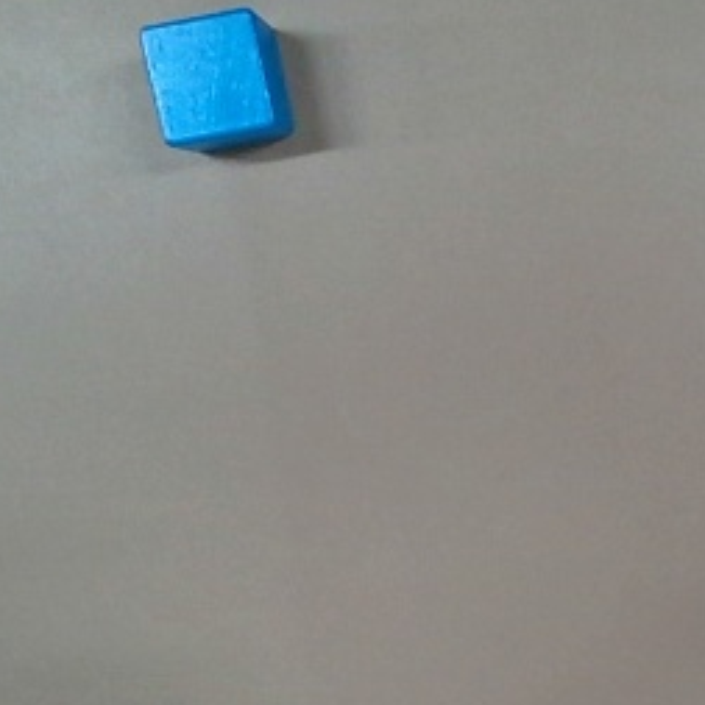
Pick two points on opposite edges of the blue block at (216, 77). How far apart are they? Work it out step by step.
True span ~ 5.3 cm
Edges: (205, 16), (230, 145)
Apparent span = sqrt((230 - 205)**2 + (145 - 16)**2) = 131 px
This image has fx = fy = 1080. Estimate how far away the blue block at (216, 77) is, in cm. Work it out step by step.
Distance = focal length * true span / apparent span = 1080 * 5.3 / 131 = 43.7 cm
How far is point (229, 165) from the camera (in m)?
0.514
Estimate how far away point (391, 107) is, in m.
0.506
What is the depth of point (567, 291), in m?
0.528
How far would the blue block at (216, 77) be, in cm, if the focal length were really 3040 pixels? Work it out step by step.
Distance = focal length * true span / apparent span = 3040 * 5.3 / 131 = 123.0 cm
